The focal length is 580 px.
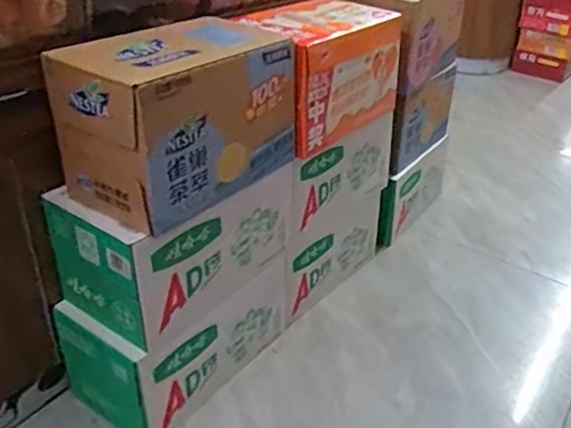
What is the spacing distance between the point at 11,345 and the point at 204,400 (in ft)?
1.06

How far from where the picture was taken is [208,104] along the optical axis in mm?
816

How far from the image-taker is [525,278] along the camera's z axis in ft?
4.44

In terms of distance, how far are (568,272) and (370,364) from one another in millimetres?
603

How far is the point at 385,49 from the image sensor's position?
113.6 cm

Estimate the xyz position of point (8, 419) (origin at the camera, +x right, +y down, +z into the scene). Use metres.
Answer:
(-0.447, 0.339, 1.113)

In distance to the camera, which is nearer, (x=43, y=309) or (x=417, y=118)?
(x=43, y=309)

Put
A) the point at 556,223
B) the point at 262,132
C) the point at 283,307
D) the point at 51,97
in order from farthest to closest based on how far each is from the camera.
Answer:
1. the point at 556,223
2. the point at 283,307
3. the point at 262,132
4. the point at 51,97

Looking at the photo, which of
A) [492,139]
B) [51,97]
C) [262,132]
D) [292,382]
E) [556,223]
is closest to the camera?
[51,97]

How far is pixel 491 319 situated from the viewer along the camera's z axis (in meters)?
1.23

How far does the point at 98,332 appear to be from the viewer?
0.99 meters

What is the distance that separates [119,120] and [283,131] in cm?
28.3

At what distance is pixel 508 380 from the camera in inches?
43.13

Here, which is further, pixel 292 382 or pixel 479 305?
pixel 479 305

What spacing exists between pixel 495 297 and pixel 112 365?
802 millimetres

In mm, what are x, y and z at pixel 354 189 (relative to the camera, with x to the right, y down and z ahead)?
(154, -54, 1250)

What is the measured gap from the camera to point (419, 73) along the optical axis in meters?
1.32

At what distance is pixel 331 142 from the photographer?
1.10m

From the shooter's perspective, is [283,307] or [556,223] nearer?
[283,307]

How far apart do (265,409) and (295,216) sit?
0.34m

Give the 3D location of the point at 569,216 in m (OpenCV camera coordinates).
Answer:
(0.815, 0.010, 1.556)

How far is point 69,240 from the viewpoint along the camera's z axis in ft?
3.12

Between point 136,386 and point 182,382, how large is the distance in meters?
0.09
